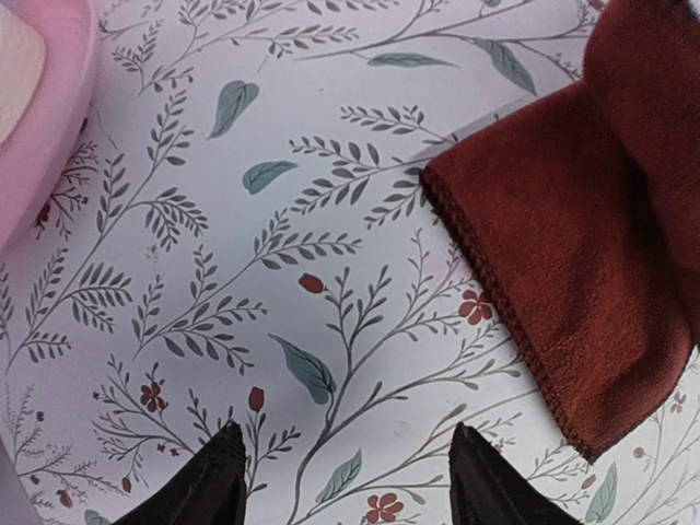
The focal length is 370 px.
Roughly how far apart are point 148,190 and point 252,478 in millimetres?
131

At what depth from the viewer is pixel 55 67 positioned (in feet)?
0.509

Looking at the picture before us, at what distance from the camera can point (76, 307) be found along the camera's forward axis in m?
0.143

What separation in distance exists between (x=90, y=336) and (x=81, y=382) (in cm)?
2.4

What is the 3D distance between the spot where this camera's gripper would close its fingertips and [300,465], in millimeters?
51

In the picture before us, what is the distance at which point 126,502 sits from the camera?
0.130 m

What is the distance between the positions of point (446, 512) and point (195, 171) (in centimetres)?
17.9

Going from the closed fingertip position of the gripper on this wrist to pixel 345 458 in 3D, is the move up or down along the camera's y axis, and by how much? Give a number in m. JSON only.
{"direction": "down", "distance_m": 0.026}

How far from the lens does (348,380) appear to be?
135mm

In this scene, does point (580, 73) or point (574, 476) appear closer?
point (574, 476)

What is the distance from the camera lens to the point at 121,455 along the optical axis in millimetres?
133

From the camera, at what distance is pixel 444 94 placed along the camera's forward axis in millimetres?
148

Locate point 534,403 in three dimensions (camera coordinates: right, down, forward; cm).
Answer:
(7.6, 5.9, 13.0)

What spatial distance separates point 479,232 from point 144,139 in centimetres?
15.2

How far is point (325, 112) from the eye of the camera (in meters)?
0.149

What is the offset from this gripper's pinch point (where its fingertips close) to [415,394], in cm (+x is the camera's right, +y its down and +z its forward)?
(2.5, 0.0, 3.9)

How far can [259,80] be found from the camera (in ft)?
0.501

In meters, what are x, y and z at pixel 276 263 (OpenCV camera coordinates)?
(-0.027, 0.002, 0.142)

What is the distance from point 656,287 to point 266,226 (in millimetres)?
170

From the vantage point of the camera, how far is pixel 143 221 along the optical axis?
5.77 inches

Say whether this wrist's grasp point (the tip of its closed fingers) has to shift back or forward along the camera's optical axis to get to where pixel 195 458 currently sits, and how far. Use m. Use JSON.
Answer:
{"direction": "back", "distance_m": 0.022}

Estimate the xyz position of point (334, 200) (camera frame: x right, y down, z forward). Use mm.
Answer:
(-5, -22, 144)

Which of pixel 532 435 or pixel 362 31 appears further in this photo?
pixel 362 31

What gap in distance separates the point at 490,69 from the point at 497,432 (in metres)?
0.158
